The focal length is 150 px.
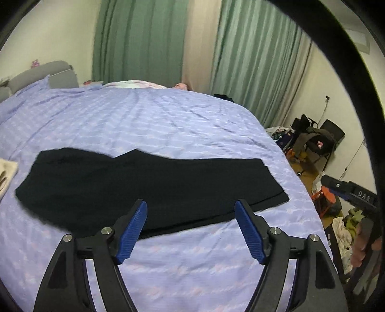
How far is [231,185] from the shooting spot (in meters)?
0.435

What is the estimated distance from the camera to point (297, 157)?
1.801 meters

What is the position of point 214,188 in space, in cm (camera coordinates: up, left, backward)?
(-7.5, -6.9, -40.9)

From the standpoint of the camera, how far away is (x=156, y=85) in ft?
5.102

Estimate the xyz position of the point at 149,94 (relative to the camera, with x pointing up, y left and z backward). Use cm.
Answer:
(50.1, 30.4, -97.7)

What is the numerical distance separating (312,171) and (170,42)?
8.794 ft

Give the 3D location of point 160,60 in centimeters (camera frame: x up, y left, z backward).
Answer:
(140.5, 40.5, -165.0)

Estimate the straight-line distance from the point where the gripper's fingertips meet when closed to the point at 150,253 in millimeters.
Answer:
207

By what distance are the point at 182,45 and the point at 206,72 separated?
51.9 cm

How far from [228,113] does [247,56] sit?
1.336 metres

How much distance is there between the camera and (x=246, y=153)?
60.6 cm

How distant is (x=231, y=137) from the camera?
676 millimetres

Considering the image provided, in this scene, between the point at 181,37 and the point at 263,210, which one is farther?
the point at 181,37

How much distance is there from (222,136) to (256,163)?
0.678 ft

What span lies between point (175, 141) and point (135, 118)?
0.262m

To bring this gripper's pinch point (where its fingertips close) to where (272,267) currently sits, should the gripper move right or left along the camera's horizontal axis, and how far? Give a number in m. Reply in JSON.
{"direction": "right", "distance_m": 0.038}

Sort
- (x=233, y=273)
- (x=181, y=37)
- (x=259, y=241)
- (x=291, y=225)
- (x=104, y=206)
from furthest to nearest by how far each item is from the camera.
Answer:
(x=181, y=37), (x=291, y=225), (x=104, y=206), (x=233, y=273), (x=259, y=241)

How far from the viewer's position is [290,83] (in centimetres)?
168.3

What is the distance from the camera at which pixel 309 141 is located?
1.395m

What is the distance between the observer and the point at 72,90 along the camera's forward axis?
852 millimetres

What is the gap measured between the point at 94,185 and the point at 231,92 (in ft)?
6.899

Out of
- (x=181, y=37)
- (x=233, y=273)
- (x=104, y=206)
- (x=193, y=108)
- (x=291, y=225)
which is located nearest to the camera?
(x=233, y=273)

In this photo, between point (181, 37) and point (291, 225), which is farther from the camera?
point (181, 37)

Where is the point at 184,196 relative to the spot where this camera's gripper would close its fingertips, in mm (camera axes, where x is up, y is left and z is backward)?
(-53, 14, -237)

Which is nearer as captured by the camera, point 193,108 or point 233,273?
point 233,273

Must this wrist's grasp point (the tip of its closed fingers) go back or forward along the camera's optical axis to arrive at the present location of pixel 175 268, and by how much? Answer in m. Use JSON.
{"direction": "forward", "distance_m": 0.104}

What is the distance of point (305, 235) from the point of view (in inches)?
12.78
